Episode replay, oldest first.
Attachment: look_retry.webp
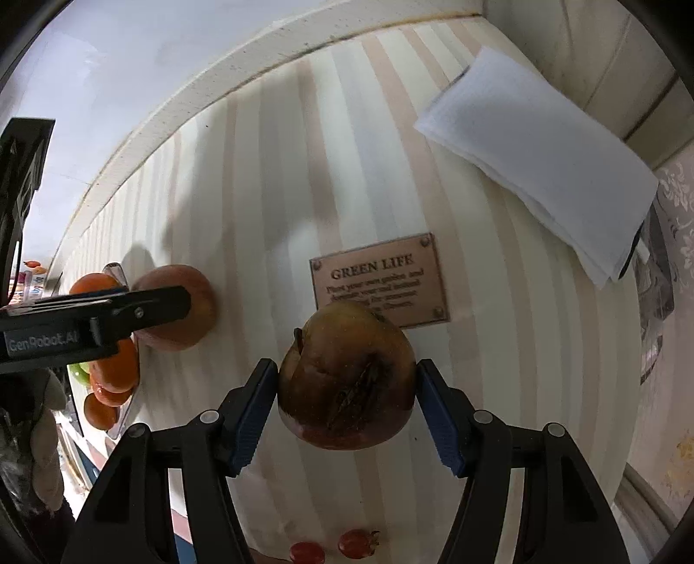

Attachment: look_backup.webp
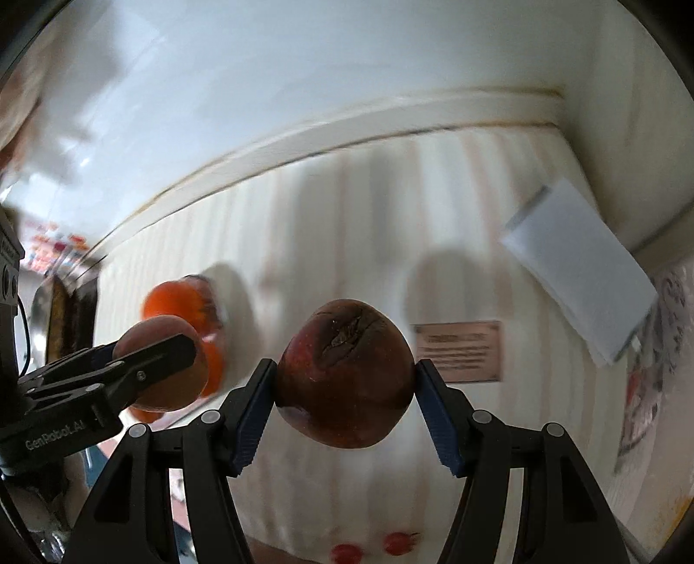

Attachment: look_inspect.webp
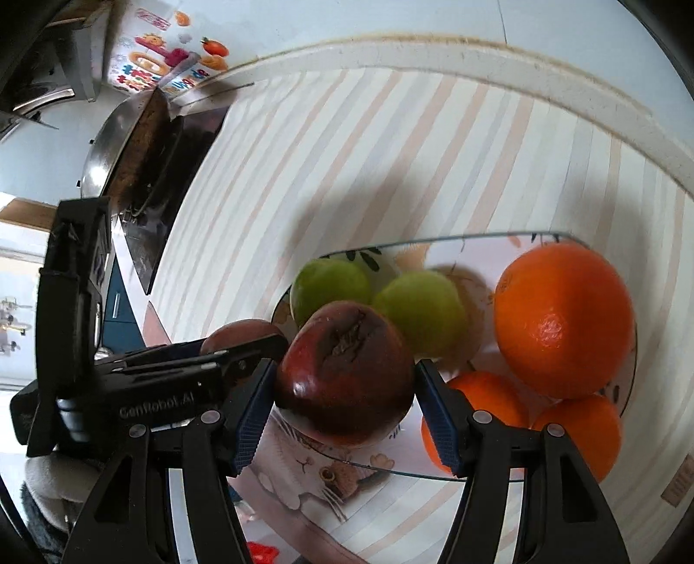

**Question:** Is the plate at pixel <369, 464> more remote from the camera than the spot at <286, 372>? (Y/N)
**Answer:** Y

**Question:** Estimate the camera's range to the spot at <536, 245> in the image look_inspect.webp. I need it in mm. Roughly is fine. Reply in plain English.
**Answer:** The depth is 133 millimeters.

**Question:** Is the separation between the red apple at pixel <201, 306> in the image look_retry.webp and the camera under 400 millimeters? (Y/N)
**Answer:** Y

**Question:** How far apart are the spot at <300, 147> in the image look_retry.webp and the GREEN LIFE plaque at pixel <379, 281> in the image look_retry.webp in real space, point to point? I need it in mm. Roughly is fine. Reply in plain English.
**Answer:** Best guess: 113 millimeters.

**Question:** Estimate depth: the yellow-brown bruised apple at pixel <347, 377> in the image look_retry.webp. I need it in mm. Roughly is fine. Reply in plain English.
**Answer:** About 86 millimeters from the camera.

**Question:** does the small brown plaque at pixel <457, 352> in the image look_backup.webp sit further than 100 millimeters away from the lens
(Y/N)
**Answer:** Y

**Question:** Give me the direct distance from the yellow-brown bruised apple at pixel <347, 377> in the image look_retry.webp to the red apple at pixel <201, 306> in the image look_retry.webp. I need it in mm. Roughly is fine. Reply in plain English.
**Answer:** About 121 millimeters apart.

